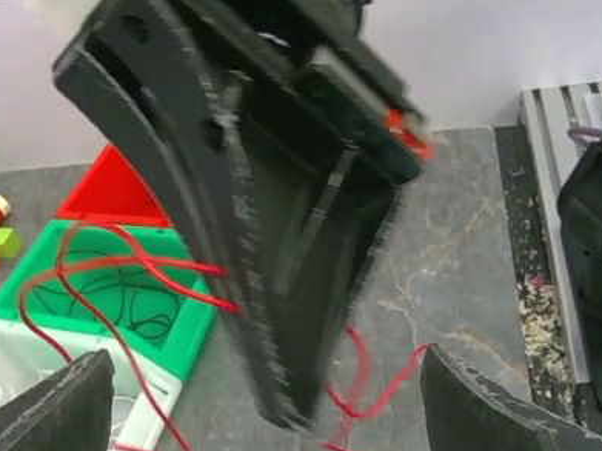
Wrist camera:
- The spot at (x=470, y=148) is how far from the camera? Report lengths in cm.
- 72.2 cm.
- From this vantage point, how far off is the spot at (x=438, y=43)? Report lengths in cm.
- 73.6 cm.
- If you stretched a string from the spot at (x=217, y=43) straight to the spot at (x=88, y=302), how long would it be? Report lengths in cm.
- 51.5 cm.
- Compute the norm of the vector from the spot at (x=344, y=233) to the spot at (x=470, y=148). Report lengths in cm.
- 55.3 cm.
